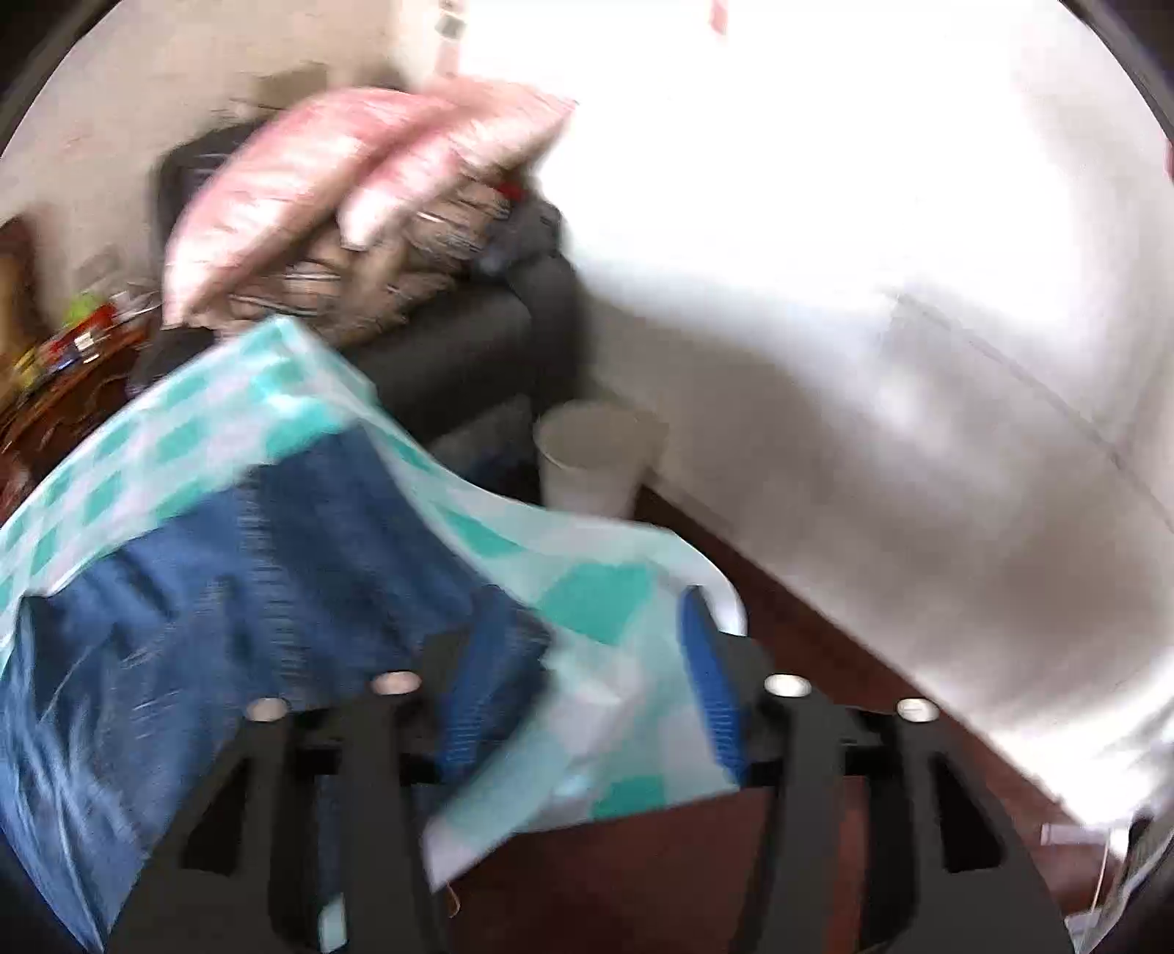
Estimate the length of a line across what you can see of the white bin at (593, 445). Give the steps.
Physical span ≈ 23.4 cm
Edge pixels: (539, 452), (650, 463)
Span in pixels = √((650 − 539)² + (463 − 452)²) = 112 px
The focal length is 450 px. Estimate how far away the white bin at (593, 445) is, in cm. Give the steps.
Distance from the camera = focal length × physical span ÷ span in pixels = 450 × 23.4 ÷ 112 = 94.0 cm
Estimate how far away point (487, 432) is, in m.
0.88
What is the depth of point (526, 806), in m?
0.15
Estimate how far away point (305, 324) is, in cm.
61.0
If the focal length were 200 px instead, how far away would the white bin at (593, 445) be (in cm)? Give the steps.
Distance from the camera = focal length × physical span ÷ span in pixels = 200 × 23.4 ÷ 112 = 41.8 cm
